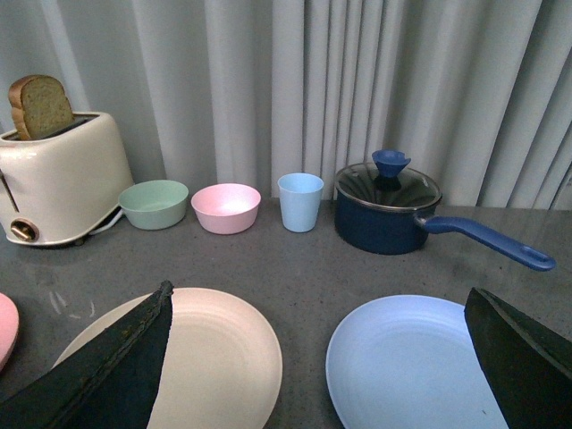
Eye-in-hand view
deeper of the green bowl at pixel 162,196 and the cream toaster at pixel 64,179: the green bowl
viewer distance to the light blue plate at pixel 404,370: 37 centimetres
width across the green bowl at pixel 162,196: 11 centimetres
